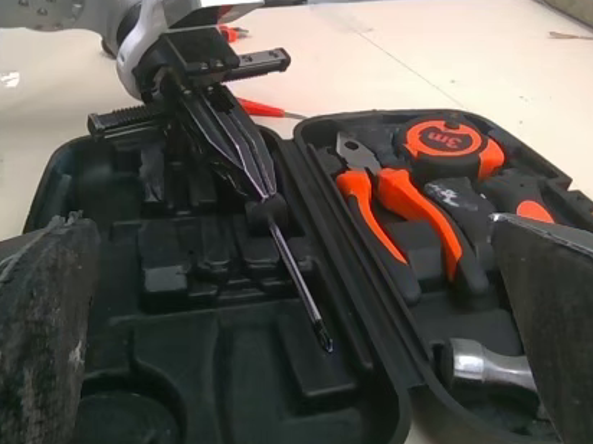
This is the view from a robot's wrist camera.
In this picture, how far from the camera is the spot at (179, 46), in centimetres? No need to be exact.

Estimated at 29 centimetres.

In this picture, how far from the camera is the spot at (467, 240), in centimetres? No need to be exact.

Estimated at 30 centimetres.

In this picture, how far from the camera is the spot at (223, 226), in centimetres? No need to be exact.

Estimated at 30 centimetres.

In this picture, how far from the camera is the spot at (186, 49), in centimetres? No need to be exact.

Estimated at 29 centimetres.

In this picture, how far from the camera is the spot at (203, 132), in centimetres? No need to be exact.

Estimated at 30 centimetres.

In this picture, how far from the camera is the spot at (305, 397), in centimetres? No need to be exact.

Estimated at 23 centimetres.

